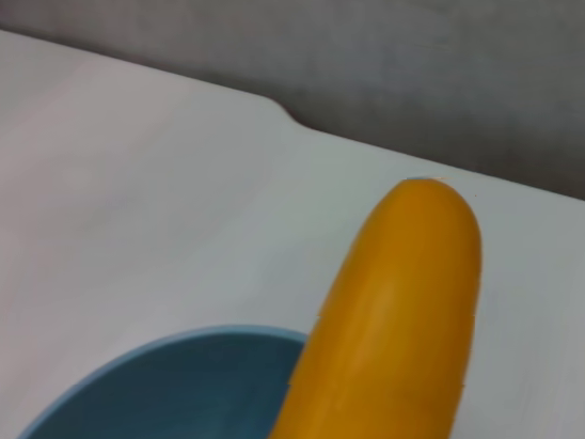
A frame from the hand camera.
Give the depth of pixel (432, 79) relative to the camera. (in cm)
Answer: The camera sees pixel (432, 79) at a depth of 48.1 cm.
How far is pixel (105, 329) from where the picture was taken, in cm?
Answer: The image puts pixel (105, 329) at a depth of 40.8 cm.
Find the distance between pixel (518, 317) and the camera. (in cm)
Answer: Relative to the camera, pixel (518, 317) sits at a depth of 37.5 cm.
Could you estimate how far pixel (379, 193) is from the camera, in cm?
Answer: The distance between the lens and pixel (379, 193) is 47.2 cm.
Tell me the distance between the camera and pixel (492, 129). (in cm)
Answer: In this image, the depth of pixel (492, 129) is roughly 48.2 cm.
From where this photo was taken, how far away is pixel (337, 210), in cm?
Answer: From where the picture was taken, pixel (337, 210) is about 46.4 cm away.
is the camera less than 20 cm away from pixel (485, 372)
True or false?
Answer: false
